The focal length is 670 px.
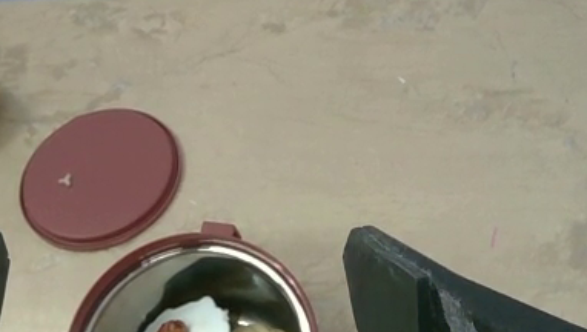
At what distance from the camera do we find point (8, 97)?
26.00 inches

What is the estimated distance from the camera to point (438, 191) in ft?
1.761

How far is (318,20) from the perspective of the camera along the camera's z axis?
26.59 inches

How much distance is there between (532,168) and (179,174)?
280 millimetres

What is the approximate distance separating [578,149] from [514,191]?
64 mm

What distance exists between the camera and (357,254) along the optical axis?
0.478 ft

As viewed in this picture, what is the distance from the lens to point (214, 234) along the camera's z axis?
16.68 inches

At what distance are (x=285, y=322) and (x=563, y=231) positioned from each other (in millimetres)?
218

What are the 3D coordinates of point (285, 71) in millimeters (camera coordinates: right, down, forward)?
(-10, -90, 637)

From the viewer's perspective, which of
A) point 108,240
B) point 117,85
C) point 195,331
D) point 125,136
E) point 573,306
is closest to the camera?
point 195,331

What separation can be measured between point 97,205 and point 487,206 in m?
0.307

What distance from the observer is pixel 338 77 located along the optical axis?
2.044ft

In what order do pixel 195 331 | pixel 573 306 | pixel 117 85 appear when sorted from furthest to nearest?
pixel 117 85, pixel 573 306, pixel 195 331

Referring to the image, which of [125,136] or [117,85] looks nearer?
[125,136]

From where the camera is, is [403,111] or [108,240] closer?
[108,240]

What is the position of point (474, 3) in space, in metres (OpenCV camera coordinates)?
(0.168, -0.155, 0.662)

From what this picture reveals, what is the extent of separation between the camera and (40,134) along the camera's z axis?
62.0 centimetres

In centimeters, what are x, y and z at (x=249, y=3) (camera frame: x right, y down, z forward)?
(-4.8, -17.3, 70.5)

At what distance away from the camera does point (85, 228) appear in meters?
0.533

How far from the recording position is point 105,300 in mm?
399

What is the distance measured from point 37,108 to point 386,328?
59.2 centimetres

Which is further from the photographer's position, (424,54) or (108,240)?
(424,54)

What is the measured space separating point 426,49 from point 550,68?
103 millimetres
